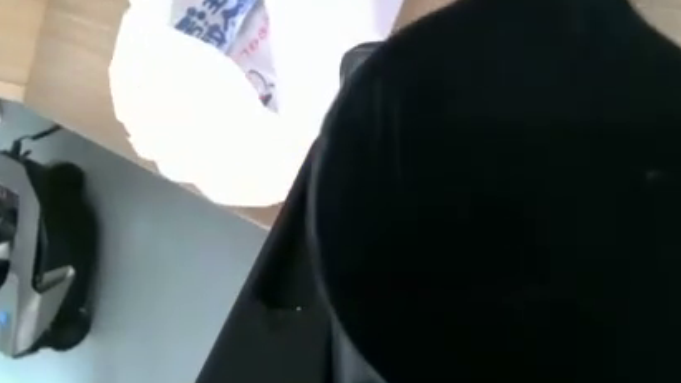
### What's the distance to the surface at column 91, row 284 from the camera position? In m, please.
Approx. 1.797m

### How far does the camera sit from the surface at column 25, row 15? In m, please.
Approx. 0.729m

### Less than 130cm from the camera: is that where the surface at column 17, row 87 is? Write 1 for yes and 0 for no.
1

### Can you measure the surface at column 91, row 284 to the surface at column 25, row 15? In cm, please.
Approx. 124.5cm

